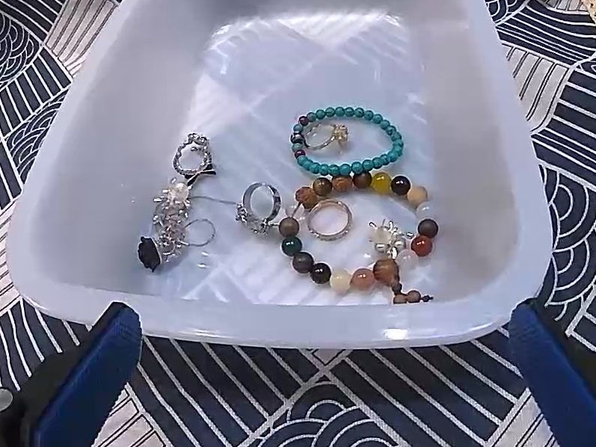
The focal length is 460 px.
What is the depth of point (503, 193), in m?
0.160
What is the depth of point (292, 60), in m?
0.310
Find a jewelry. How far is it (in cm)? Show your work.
Location: (321, 118)
Endpoints: (290, 141), (402, 141)
Size in pixels = 402 - 290 = 112 px
Physical size ≈ 6.3 cm
Depth = focal length × physical size / size in pixels = 460 × 6.3 / 112 = 25.9 cm
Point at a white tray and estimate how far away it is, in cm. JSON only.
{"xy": [238, 34], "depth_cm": 33.5}
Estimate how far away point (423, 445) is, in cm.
15.9
